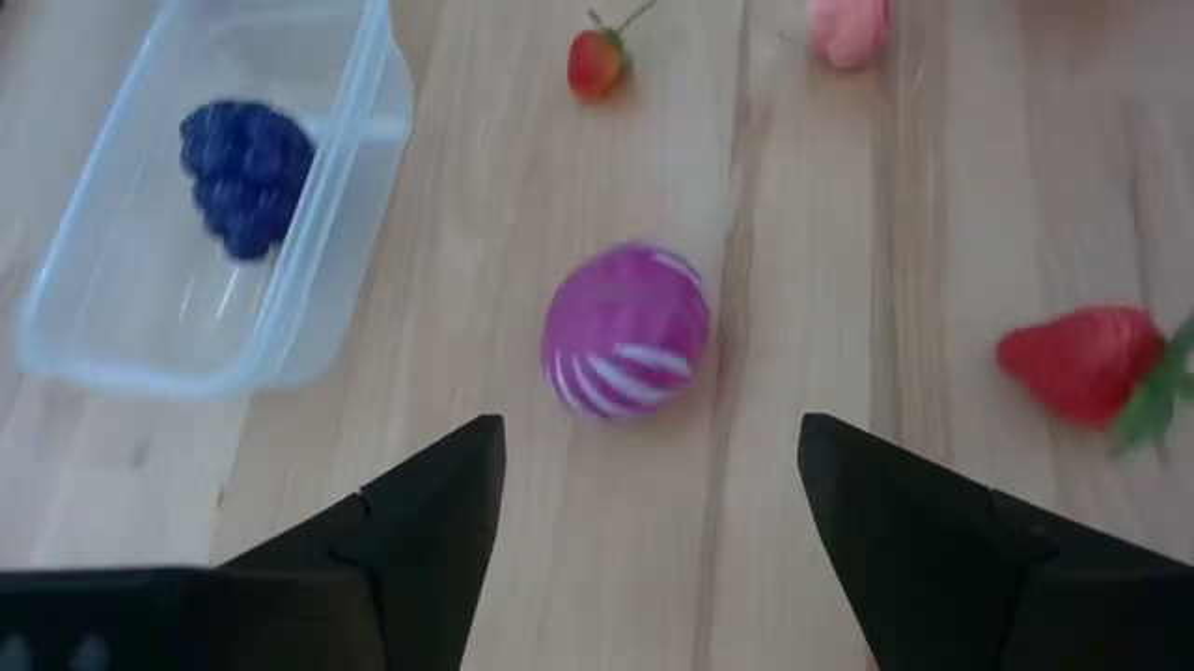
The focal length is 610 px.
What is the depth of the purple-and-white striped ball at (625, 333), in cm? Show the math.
True size: about 5.0 cm
Edge pixels: (609, 418), (643, 244)
Apparent size = sqrt((643 - 609)^2 + (418 - 244)^2) = 177 px
Depth = focal length * true size / apparent size = 610 * 5.0 / 177 = 17.2 cm
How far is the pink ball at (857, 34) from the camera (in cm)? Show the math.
True size: about 2.5 cm
Edge pixels: (810, 34), (887, 34)
Apparent size = 887 - 810 = 77 px
Depth = focal length * true size / apparent size = 610 * 2.5 / 77 = 19.8 cm
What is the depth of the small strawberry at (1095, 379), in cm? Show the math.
True size: about 3.0 cm
Edge pixels: (1095, 308), (1095, 427)
Apparent size = 427 - 308 = 119 px
Depth = focal length * true size / apparent size = 610 * 3.0 / 119 = 15.4 cm
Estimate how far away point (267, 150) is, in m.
0.234
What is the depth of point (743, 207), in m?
0.212
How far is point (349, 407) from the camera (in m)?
0.234
